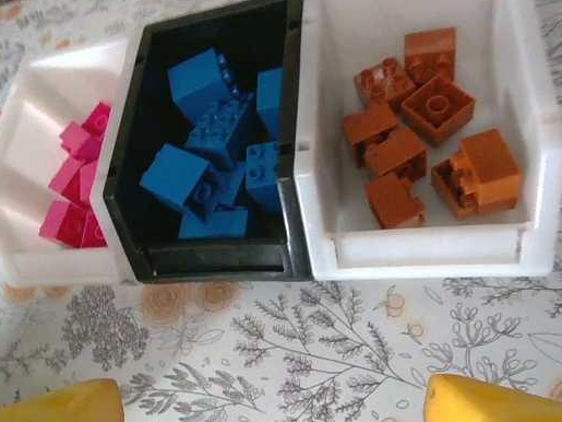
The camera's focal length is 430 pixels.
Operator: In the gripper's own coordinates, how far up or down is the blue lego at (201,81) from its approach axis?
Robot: up by 1.8 in
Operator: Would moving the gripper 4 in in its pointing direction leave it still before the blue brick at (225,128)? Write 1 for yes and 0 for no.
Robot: 1
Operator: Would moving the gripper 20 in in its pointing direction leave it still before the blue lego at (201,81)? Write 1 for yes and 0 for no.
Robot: 0
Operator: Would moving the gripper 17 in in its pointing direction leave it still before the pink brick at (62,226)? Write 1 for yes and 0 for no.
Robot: 0
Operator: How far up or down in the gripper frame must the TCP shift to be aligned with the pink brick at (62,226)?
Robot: down by 2.4 in
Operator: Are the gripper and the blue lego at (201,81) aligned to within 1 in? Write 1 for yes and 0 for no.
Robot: 0
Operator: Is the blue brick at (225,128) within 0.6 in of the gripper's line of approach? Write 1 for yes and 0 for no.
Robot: 0
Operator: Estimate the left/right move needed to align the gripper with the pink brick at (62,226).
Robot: left by 6.3 in
